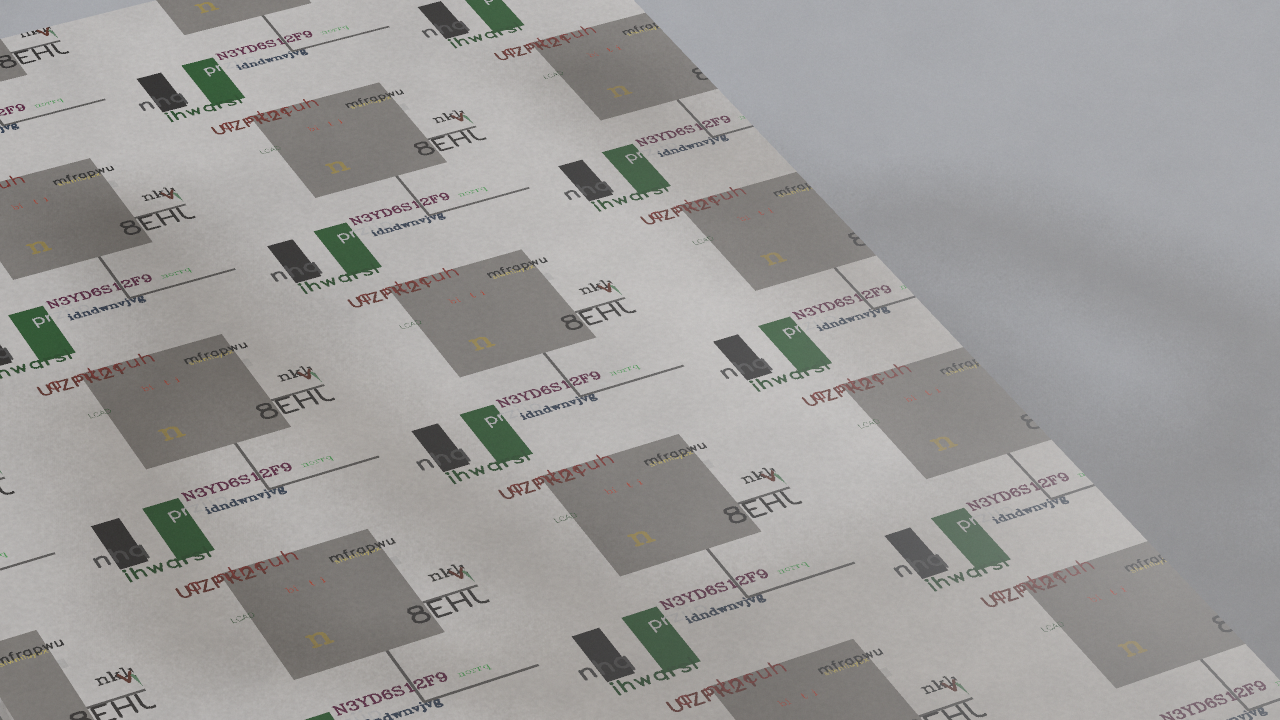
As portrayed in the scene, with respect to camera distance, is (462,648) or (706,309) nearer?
(462,648)

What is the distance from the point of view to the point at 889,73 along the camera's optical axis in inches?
29.86

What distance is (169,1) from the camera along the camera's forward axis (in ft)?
2.454

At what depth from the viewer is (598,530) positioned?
0.644m

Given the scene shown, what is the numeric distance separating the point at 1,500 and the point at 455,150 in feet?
0.360

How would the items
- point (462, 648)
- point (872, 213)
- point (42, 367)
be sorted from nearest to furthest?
point (462, 648) → point (42, 367) → point (872, 213)

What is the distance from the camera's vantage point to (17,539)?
25.10 inches

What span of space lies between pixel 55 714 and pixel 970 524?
0.441 ft

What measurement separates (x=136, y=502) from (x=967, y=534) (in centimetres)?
11.9

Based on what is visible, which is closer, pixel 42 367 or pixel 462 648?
pixel 462 648

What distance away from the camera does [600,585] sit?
63.5cm

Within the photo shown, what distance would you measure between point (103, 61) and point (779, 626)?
0.563ft

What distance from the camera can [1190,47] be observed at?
30.26 inches

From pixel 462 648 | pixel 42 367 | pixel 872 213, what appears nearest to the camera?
pixel 462 648

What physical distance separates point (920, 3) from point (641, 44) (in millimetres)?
58

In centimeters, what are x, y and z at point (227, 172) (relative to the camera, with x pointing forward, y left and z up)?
(71.0, 6.5, 2.9)

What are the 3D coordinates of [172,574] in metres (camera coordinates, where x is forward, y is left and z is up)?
(0.633, 0.065, -0.030)

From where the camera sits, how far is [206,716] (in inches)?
24.01

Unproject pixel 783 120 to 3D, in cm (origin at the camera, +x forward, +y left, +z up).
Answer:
(74.6, -2.4, 4.0)

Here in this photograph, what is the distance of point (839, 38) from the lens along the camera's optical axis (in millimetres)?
766

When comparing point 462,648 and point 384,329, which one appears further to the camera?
point 384,329

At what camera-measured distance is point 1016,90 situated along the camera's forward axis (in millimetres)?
756

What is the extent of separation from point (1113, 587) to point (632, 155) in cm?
12.3
